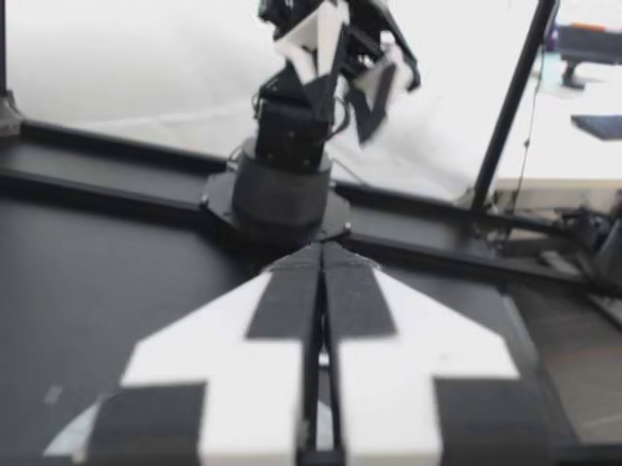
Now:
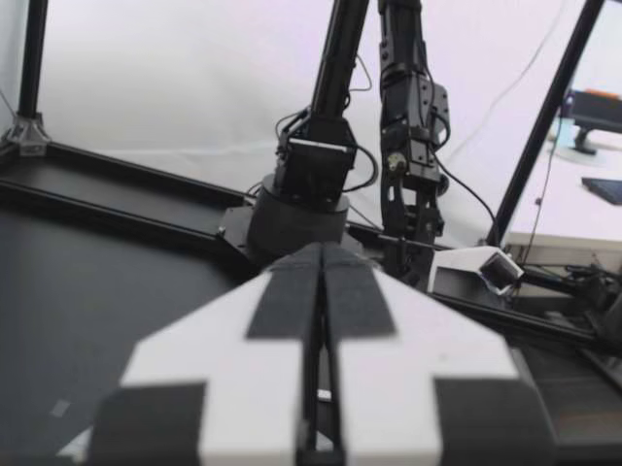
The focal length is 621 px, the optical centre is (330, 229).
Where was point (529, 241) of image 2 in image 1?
[517, 186]
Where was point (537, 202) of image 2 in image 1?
[525, 144]
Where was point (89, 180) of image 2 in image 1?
[67, 156]
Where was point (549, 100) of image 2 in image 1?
[530, 40]
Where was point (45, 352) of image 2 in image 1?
[34, 339]
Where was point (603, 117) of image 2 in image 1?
[590, 50]
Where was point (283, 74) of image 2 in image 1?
[257, 31]
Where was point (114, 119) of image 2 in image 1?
[87, 91]
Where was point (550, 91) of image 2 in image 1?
[531, 30]
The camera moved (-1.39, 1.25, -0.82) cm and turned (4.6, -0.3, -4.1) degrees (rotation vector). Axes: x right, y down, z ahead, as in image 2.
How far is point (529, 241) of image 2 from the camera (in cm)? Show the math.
Match in image 1: (517, 186)
Lens distortion: small
With the camera's turn undone = (517, 186) rotated by (-4.6, 0.3, 4.1) degrees = (521, 249)
Disparity in x = 521 - 529 = -8 px, too small to triangulate
Estimated depth ≈ 116.8 cm
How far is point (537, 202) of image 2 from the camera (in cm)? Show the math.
Match in image 1: (525, 144)
Lens distortion: small
With the camera's turn undone = (525, 144) rotated by (-4.6, 0.3, 4.1) degrees = (531, 208)
Disparity in x = 531 - 537 = -6 px, too small to triangulate
Estimated depth ≈ 134.5 cm
